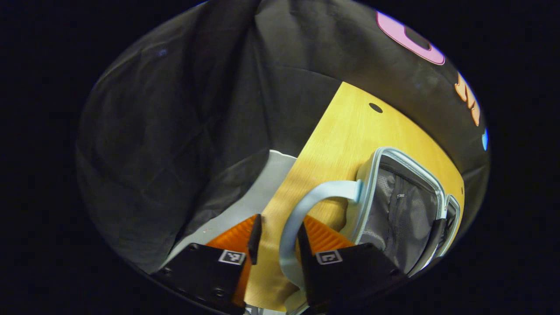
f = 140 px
the point at (226, 94) camera distance (inches) = 17.8
extra camera distance the point at (183, 185) compared to the wooden desk near (346, 131) (inches) = 7.3
depth to the point at (365, 207) (inches) = 4.7
distance from camera to the point at (392, 146) (inches) = 10.6
